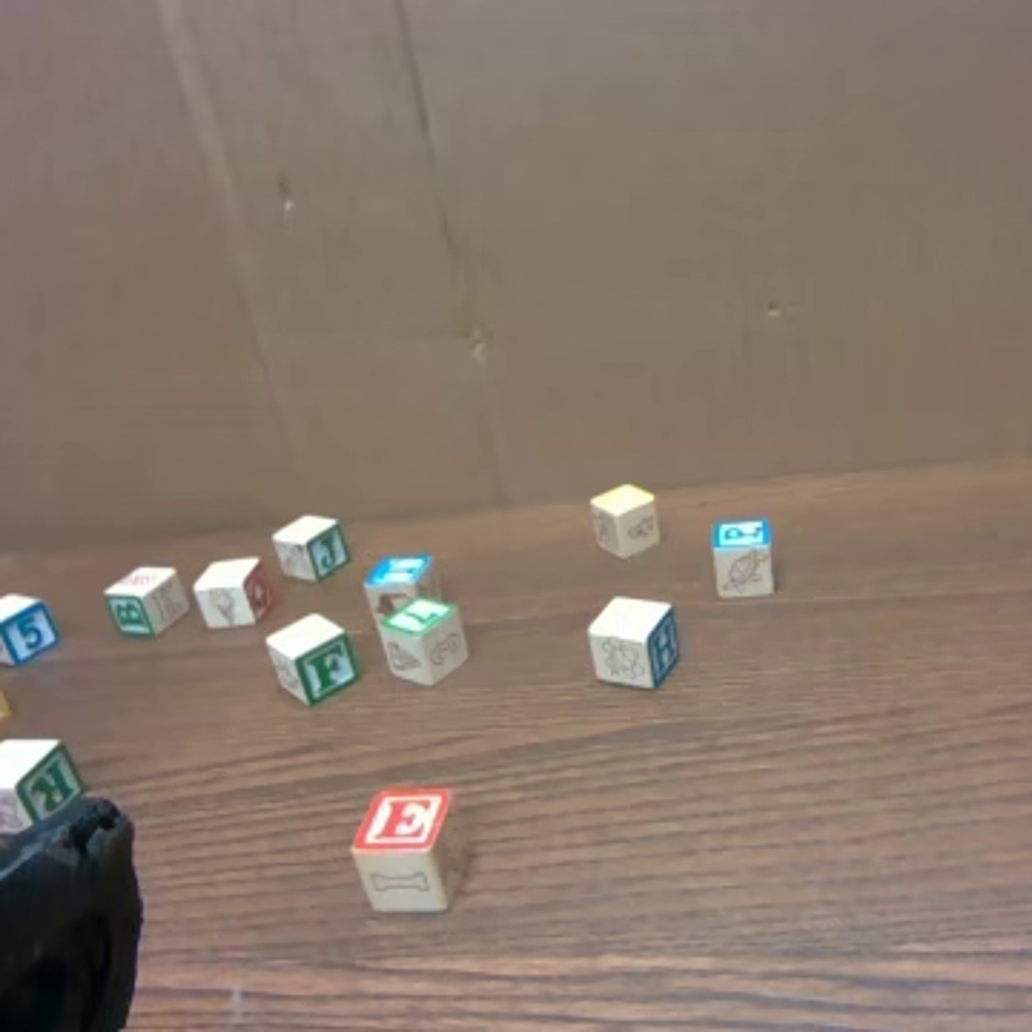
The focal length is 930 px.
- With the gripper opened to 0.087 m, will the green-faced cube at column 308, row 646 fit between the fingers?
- yes
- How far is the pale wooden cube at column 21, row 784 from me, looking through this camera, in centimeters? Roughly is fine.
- around 39 cm
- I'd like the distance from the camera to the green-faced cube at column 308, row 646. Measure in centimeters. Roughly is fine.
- around 46 cm
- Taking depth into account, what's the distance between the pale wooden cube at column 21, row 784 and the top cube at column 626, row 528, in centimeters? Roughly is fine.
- around 32 cm
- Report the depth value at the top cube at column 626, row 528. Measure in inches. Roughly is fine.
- around 22 in
